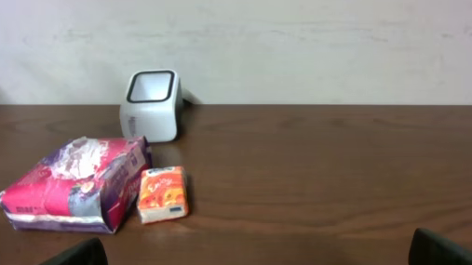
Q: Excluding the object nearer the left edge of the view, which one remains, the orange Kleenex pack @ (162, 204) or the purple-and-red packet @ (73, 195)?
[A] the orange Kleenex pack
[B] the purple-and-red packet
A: A
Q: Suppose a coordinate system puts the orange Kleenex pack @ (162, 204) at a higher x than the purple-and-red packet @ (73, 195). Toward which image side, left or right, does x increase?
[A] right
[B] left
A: A
